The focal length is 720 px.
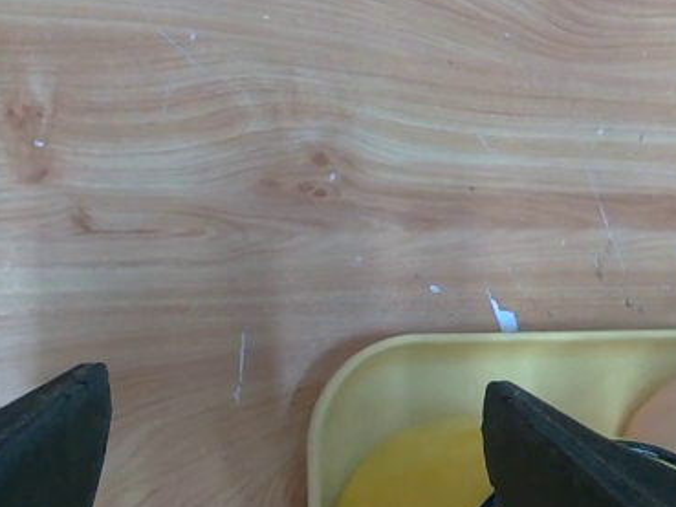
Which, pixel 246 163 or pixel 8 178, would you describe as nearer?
pixel 8 178

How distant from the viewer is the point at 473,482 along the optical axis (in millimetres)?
159

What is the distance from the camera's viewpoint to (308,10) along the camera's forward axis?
244mm

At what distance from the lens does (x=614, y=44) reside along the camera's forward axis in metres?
0.278

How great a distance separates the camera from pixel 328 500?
222 millimetres

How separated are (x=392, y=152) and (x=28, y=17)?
0.123 meters

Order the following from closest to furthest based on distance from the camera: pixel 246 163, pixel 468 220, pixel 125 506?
pixel 125 506
pixel 246 163
pixel 468 220

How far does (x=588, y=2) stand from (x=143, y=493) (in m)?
0.234

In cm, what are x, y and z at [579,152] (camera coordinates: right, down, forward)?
(8.7, -3.6, 26.8)

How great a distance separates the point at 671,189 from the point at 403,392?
132mm

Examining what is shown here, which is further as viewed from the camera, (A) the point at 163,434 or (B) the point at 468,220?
(B) the point at 468,220

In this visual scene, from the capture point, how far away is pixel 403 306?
24.1 cm

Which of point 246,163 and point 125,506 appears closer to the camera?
point 125,506

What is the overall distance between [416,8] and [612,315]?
13.0 cm

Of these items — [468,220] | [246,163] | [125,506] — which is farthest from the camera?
[468,220]

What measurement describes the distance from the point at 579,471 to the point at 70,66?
0.619ft

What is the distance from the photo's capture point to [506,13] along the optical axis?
266 mm

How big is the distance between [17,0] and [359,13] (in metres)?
0.110

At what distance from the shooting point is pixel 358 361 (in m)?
0.227

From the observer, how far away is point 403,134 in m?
0.248

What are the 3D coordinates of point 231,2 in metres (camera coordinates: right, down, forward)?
(-0.035, -0.081, 0.237)

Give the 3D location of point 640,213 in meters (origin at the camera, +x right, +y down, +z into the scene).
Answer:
(0.111, -0.014, 0.272)

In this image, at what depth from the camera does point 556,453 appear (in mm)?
107
